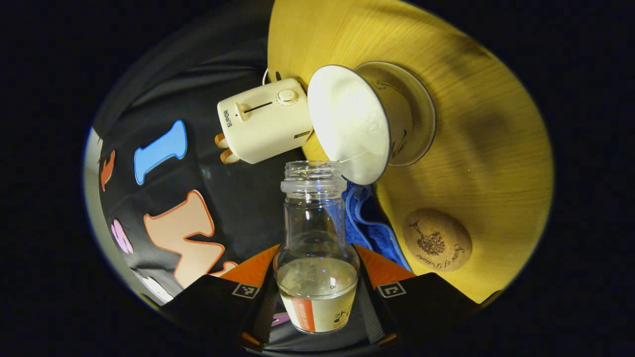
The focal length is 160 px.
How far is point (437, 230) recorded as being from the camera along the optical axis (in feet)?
0.42

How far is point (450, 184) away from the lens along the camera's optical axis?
0.10m

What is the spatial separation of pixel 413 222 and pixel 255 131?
27.8cm

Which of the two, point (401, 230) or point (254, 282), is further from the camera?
point (401, 230)

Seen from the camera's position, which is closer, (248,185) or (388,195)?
(388,195)

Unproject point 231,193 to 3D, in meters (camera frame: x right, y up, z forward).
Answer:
(-0.250, -0.040, 0.420)

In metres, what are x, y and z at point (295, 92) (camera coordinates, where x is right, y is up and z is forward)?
(-0.036, 0.178, 0.238)

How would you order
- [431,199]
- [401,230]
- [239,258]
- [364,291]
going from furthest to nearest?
[239,258] → [401,230] → [431,199] → [364,291]

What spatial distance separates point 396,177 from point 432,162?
61 mm

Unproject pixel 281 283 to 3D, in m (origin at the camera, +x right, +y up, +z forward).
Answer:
(-0.021, -0.071, 0.077)

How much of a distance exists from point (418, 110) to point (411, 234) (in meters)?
0.17

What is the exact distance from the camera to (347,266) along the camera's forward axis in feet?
0.27

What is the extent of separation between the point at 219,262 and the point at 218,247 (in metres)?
0.06

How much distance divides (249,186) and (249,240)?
184mm

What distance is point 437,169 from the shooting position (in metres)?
0.11

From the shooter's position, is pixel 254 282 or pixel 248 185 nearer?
pixel 254 282

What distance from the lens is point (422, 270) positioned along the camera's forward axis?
176 mm

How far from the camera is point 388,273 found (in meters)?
0.07

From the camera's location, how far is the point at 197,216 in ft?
1.19

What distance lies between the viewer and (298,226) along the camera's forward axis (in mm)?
89

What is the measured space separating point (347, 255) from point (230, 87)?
55.5 centimetres

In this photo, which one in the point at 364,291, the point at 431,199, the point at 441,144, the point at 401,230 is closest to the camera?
the point at 364,291

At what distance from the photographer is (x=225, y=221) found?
401 mm
